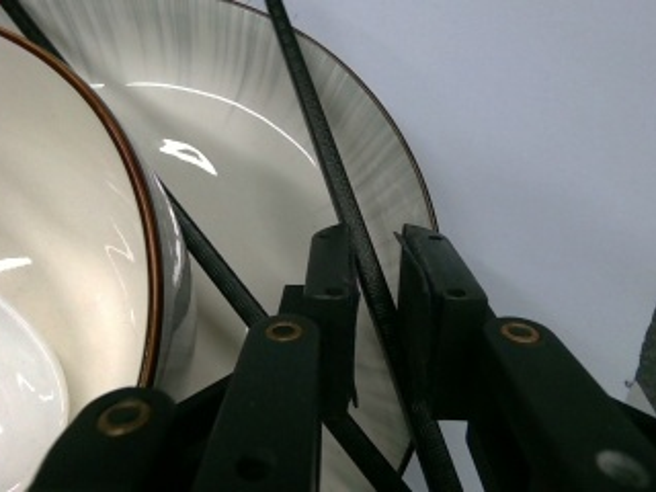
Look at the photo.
1. Is the spot at pixel x=400, y=177 further back in the scene than the spot at pixel x=179, y=138? Return a boolean.
False
2. From where this photo was taken, how far away is the spot at pixel x=642, y=152? Answer in a sentence.
Its depth is about 6.1 inches.
3. Please determine how far apart the spot at pixel x=456, y=160 and the spot at pixel x=400, y=177 are. Tell me briefly.
Around 1.8 inches, point to point.
4. quick q: the spot at pixel x=249, y=60 under 3.8 inches from the cam? Return a boolean.
False
5. Checking: how far is the spot at pixel x=456, y=160 from my camera right now? Tell me briefly.
Depth: 6.0 inches.
6. Is it the case that the spot at pixel x=242, y=376 is closer to the camera than the spot at pixel x=525, y=144? Return a boolean.
True
7. I'm wondering how far the spot at pixel x=525, y=144 is from the spot at pixel x=642, y=152. Answer in a sentence.
I get 1.7 inches.
8. what is distance between the spot at pixel x=249, y=60 and the spot at pixel x=179, y=138
Tell me briefly.
Straight line: 1.3 inches.
